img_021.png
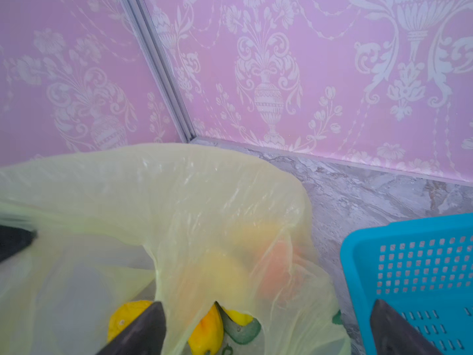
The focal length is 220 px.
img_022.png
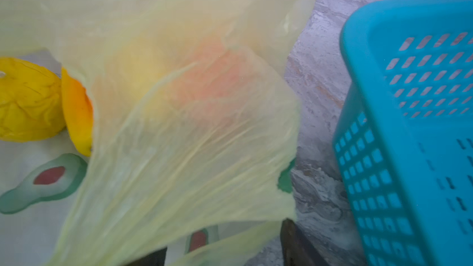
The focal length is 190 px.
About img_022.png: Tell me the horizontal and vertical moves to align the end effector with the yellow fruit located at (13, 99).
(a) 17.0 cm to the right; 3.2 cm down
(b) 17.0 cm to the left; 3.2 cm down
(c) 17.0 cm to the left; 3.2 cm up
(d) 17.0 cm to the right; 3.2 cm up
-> c
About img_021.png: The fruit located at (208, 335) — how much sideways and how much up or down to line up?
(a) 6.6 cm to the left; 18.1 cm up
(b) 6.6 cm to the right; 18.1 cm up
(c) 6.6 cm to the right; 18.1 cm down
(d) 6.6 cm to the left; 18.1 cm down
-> d
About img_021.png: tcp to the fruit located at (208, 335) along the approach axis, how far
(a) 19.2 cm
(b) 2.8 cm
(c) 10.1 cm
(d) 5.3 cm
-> c
